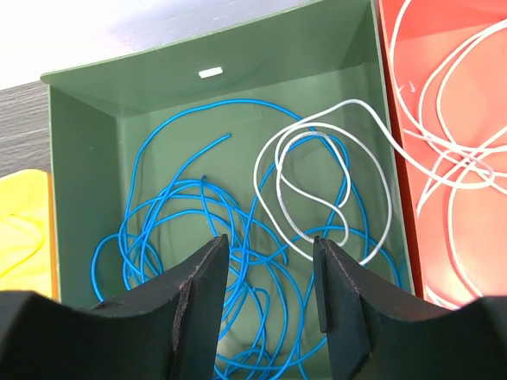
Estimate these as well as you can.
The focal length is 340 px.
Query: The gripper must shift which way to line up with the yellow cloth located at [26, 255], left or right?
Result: left
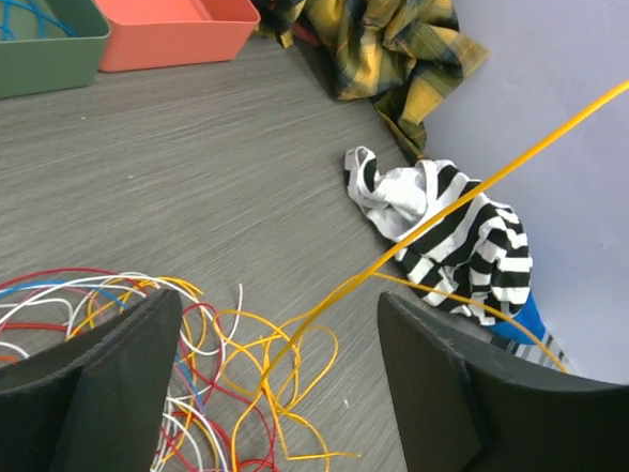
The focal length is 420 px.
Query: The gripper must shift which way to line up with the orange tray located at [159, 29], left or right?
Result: left
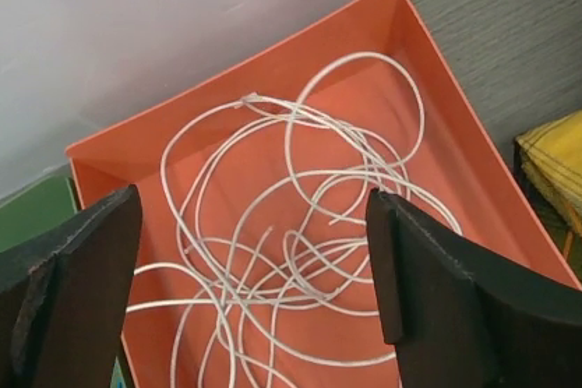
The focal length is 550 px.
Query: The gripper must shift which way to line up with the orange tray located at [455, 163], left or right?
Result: right
